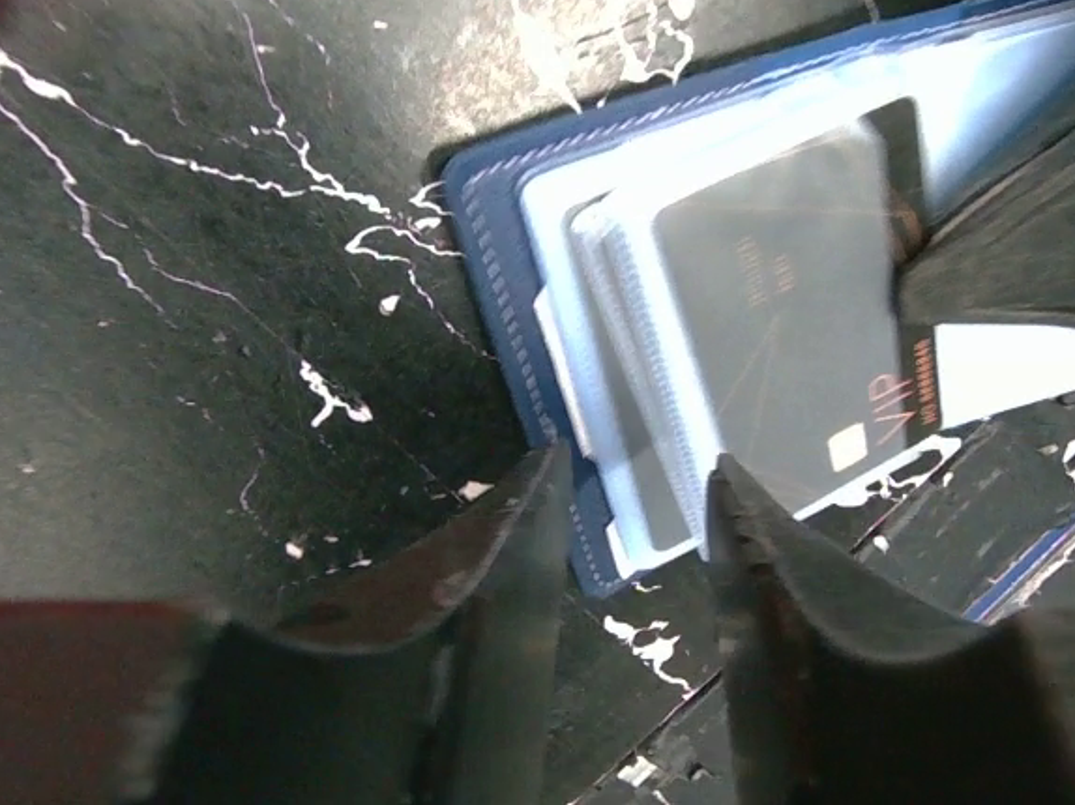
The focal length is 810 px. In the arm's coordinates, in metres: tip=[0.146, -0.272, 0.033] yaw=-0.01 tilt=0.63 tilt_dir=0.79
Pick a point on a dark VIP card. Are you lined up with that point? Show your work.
Dark VIP card: at (778, 244)
Going straight down, the gripper lands at: (608, 435)
Offset right in the image ≈ 0.033 m
Offset up in the image ≈ 0.035 m
Image right, in the arm's axes = (cos(yaw), sin(yaw)) = (cos(-0.01), sin(-0.01)) = (1.000, -0.010)
Image up, in the arm's axes = (-sin(yaw), cos(yaw)) = (0.010, 1.000)
Move = offset right · image right + offset up · image up = 0.033 · (1.000, -0.010) + 0.035 · (0.010, 1.000) = (0.033, 0.035) m
Target = tip + move = (0.146, -0.272) + (0.033, 0.035) = (0.179, -0.237) m
Length of the move = √(0.033² + 0.035²) = 0.048 m
Lined up (within 0.02 m)? 0.048 ≥ 0.02, so no
